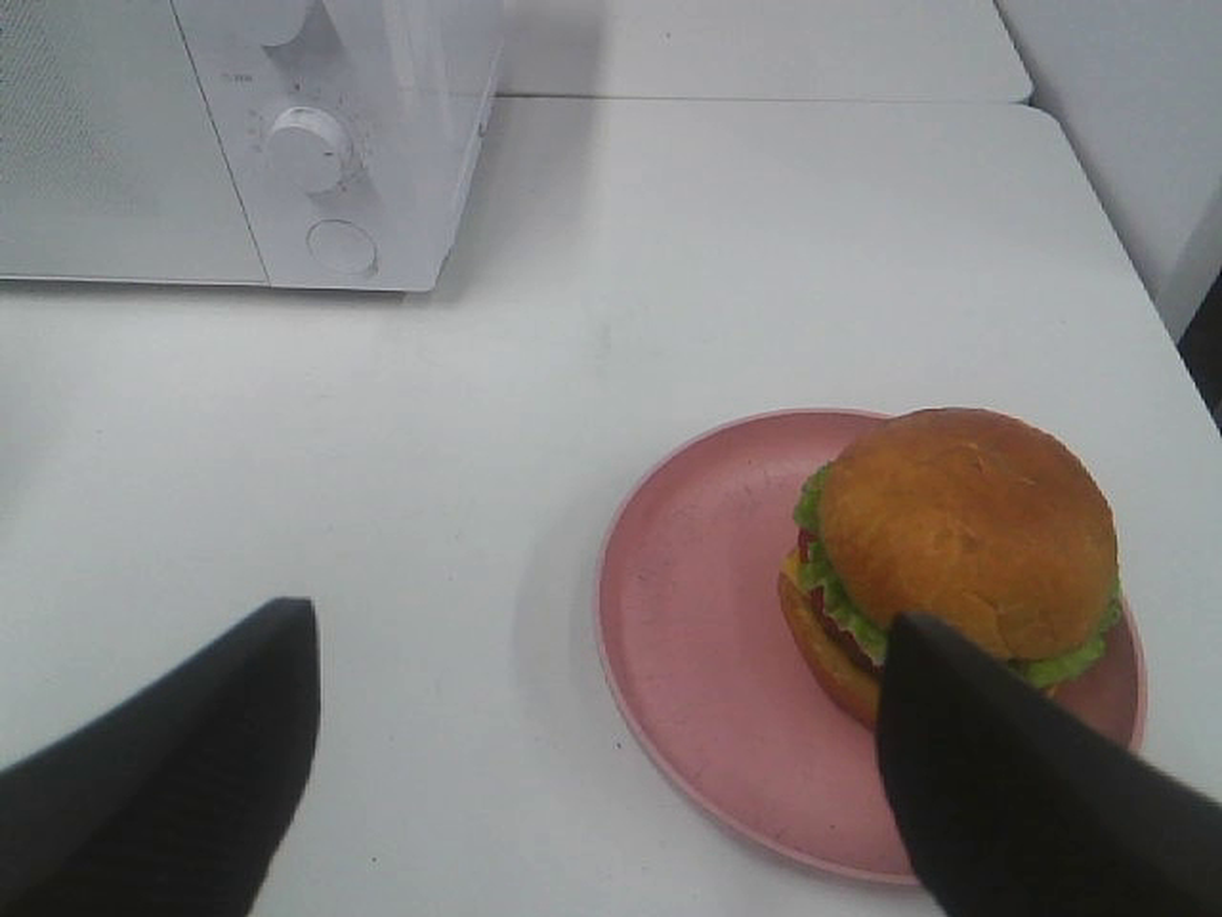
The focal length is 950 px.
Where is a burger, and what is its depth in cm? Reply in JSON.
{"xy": [965, 535], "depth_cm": 29.5}
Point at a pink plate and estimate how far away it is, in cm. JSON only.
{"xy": [697, 650], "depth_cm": 36.9}
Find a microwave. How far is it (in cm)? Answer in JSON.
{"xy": [249, 134], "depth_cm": 46.1}
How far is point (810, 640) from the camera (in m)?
0.338
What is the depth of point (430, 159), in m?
0.502
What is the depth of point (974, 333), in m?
0.506
